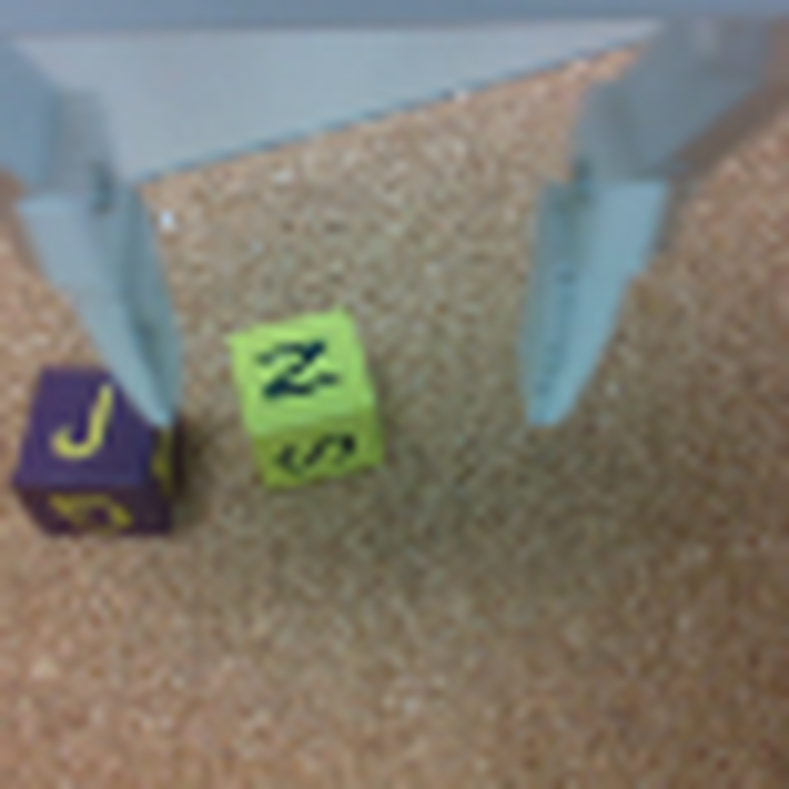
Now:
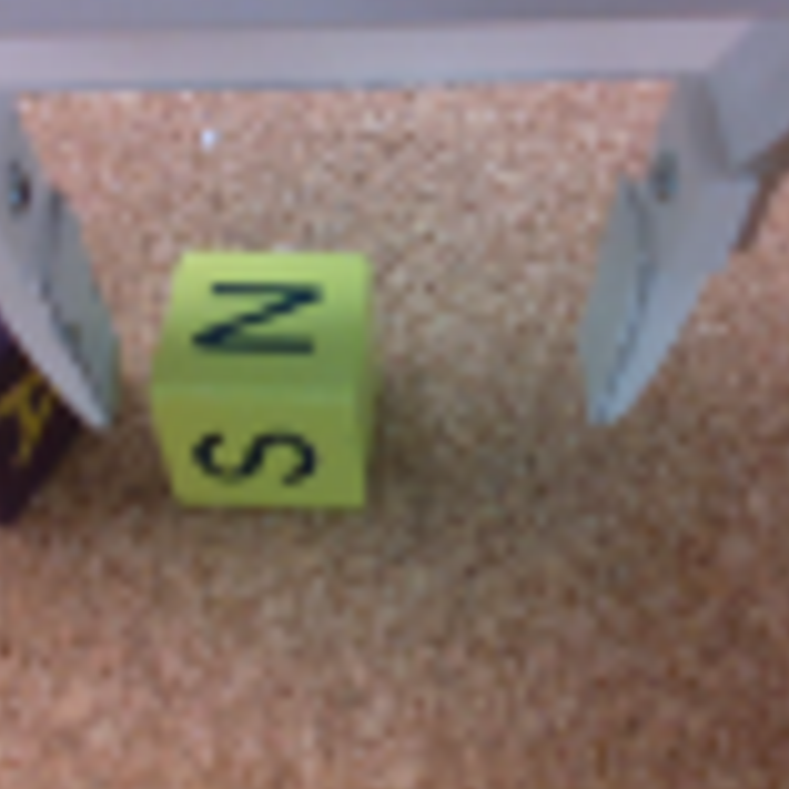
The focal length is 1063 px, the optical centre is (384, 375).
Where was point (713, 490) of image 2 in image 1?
[585, 389]
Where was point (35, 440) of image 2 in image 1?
[170, 478]
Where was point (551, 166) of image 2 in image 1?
[420, 180]
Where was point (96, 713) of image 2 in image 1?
[273, 628]
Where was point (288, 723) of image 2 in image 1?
[386, 599]
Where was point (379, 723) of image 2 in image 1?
[437, 584]
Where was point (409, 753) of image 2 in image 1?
[460, 595]
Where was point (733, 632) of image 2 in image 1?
[616, 472]
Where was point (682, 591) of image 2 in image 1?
[583, 457]
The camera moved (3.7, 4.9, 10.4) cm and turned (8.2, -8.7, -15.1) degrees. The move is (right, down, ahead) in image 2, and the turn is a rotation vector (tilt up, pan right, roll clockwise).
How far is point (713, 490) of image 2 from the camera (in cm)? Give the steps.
Match in image 1: (585, 389)
Lens distortion: small
Corrected for the turn = (585, 389) rotated by (-8.2, 8.7, 15.1) degrees = (730, 622)
Disparity in y = 622 - 490 = 132 px
Pixels from centre = 622 - 375 = 247 px
Depth = (focal length · move down - pixels from centre · move ahead) / disparity = (1063 · 4.9 - 247 · 10.4) / 132 = (5208.7 - 2568.8) / 132 = 2639.9 / 132 = 20.0 cm
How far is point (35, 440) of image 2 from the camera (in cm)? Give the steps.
Match in image 1: (170, 478)
Lens distortion: small
Corrected for the turn = (170, 478) rotated by (-8.2, 8.7, 15.1) degrees = (291, 591)
Disparity in x = 291 - 35 = 256 px
Pixels from centre = 291 - 384 = -93 px
Depth = (focal length · move right - pixels from centre · move ahead) / disparity = (1063 · 3.7 - (-93) · 10.4) / 256 = (3933.1 - (-967.2)) / 256 = 4900.3 / 256 = 19.1 cm
